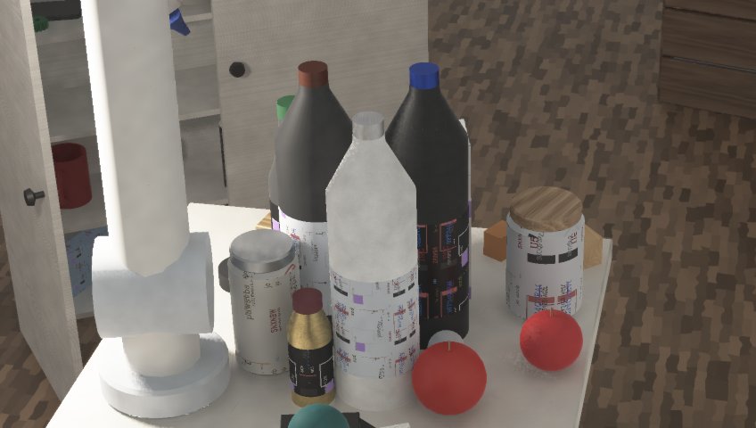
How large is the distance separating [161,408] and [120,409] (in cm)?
4.7

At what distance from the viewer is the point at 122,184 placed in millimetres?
1612

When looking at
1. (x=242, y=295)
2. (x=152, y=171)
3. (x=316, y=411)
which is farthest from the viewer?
(x=242, y=295)

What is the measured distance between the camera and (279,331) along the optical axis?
1737 mm

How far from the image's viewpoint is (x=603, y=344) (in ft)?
9.666

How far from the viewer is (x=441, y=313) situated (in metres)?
1.780

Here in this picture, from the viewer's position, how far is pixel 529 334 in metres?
1.737

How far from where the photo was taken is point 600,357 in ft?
9.560

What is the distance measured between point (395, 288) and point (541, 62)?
2.383m

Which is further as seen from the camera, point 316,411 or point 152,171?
point 152,171

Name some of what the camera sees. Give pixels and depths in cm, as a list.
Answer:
- jar [545, 251]: 178.7 cm

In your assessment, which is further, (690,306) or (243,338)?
(690,306)

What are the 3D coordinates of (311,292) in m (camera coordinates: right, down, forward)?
(-0.066, 0.079, 1.678)

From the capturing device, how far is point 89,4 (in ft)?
5.046

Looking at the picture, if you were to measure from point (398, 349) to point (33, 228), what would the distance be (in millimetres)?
1154

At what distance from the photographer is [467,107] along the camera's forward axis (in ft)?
12.357

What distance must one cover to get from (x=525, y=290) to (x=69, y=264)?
145.1cm

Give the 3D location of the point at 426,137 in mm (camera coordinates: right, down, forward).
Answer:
(49, -76, 1684)
